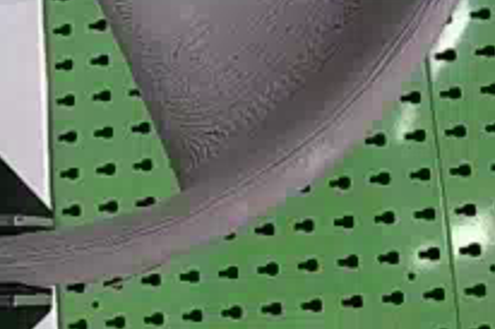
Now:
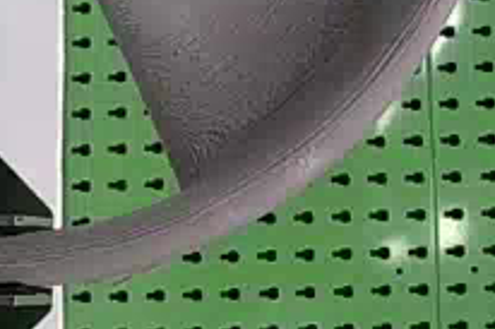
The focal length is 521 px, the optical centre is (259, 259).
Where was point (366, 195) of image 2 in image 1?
[369, 198]
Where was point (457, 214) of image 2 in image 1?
[470, 211]
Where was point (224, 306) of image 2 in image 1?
[226, 324]
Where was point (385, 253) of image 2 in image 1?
[395, 257]
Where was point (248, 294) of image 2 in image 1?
[250, 310]
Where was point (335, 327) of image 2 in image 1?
out of view
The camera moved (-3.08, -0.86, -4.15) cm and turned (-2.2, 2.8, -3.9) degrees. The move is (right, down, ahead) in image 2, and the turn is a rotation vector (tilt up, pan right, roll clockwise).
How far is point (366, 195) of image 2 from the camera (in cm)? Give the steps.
Match in image 1: (369, 198)
Lens distortion: small
Corrected for the turn = (369, 198) rotated by (2.2, -2.8, 3.9) degrees = (348, 185)
Disparity in x = 348 − 366 = -18 px
Pixels from centre = 348 − 259 = 89 px
Depth = (focal length × move right − pixels from centre × move ahead) ÷ disparity = (521 × (-3.08) − 89 × (-4.15)) ÷ (-18) = (-1604.68 − (-369.35)) ÷ (-18) = -1235.33 ÷ (-18) = 68.6 cm
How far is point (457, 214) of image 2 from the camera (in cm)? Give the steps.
Match in image 1: (470, 211)
Lens distortion: small
Corrected for the turn = (470, 211) rotated by (2.2, -2.8, 3.9) degrees = (445, 205)
Disparity in x = 445 − 457 = -12 px
Pixels from centre = 445 − 259 = 186 px
Depth = (focal length × move right − pixels from centre × move ahead) ÷ disparity = (521 × (-3.08) − 186 × (-4.15)) ÷ (-12) = (-1604.68 − (-771.9)) ÷ (-12) = -832.78 ÷ (-12) = 69.4 cm
